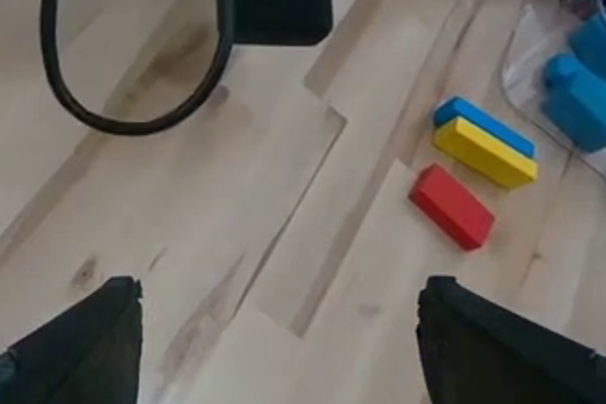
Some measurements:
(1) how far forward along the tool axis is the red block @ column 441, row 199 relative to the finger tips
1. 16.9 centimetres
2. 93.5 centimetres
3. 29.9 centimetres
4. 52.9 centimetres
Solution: 3
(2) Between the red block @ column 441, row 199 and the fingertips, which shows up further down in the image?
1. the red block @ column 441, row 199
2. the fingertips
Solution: 2
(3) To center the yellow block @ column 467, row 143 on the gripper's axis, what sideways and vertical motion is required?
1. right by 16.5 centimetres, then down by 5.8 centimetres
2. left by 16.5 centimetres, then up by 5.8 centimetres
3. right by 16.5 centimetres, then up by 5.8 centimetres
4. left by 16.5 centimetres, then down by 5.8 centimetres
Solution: 1
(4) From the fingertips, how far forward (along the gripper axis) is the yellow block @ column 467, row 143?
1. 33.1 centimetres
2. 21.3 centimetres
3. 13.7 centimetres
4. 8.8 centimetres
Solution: 1
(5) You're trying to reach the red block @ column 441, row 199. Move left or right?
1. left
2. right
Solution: 2
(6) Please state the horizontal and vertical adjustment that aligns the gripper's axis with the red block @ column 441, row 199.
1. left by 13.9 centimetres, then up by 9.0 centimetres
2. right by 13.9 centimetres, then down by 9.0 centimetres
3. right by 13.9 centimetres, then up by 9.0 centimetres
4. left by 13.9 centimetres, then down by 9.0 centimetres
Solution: 2
